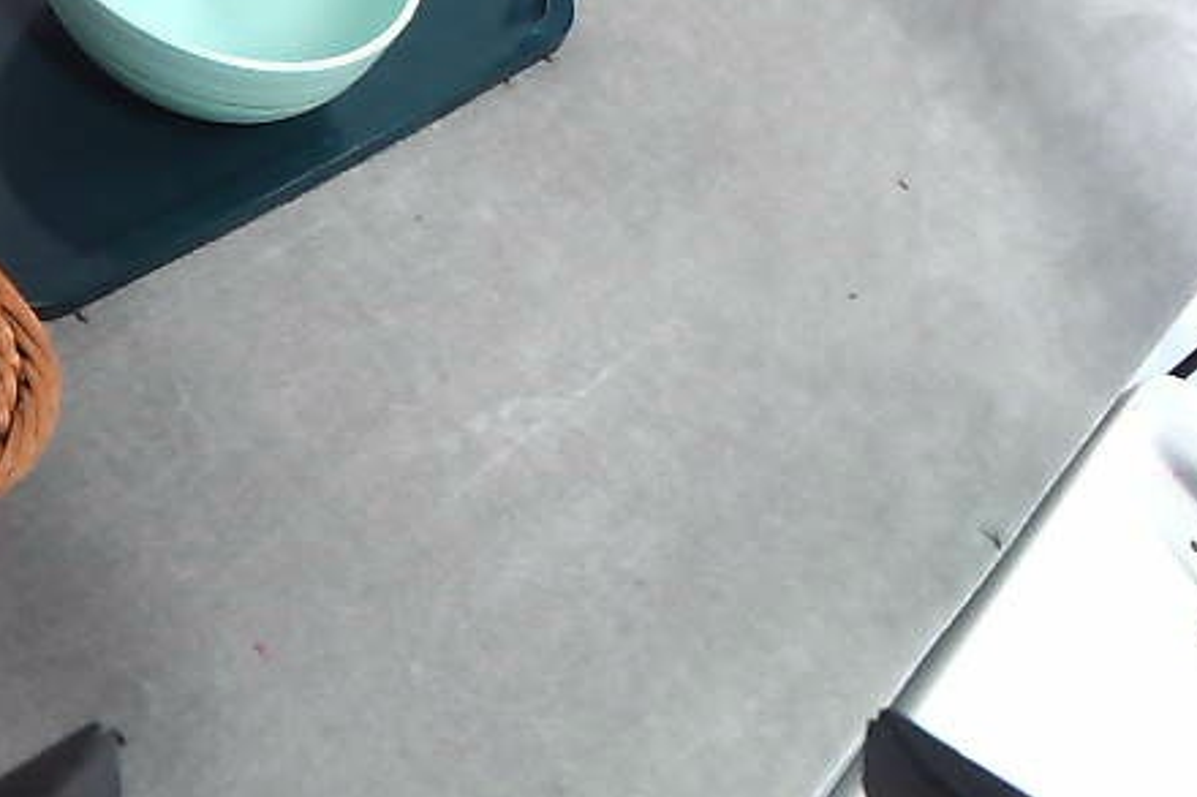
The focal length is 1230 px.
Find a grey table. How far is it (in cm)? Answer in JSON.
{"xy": [504, 485], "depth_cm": 39.1}
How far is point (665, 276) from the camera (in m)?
0.46
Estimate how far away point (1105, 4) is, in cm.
65.8
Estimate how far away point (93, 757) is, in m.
0.12
